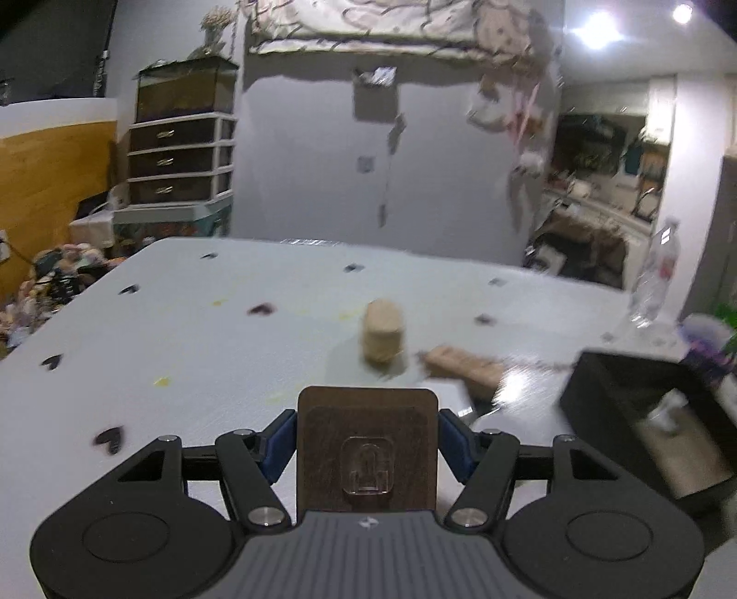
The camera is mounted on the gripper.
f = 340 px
point [146, 173] camera distance (meters): 0.828
point [222, 143] depth estimate (meters): 0.877
camera-to-counter seen at [184, 332] distance (meters): 0.339
brown square hook plate (x, y): [367, 445]
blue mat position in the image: not in view
